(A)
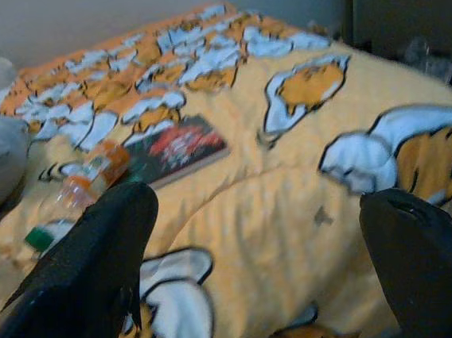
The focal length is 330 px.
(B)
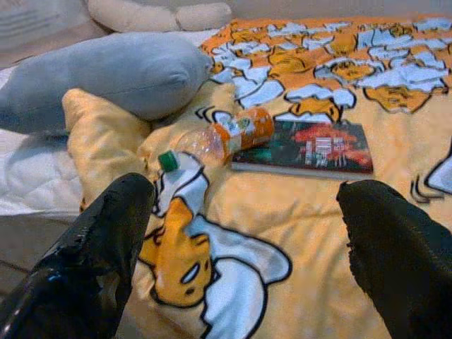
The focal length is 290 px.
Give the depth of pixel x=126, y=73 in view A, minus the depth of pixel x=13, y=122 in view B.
16.3 inches
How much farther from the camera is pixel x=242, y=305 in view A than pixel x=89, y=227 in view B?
12.8 inches
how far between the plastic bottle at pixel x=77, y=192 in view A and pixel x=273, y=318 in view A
12.3 inches
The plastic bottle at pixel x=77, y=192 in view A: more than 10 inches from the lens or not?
yes
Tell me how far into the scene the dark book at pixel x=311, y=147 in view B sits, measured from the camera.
17.4 inches
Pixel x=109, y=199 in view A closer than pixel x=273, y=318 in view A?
yes
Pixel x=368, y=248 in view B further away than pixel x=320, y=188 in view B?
no
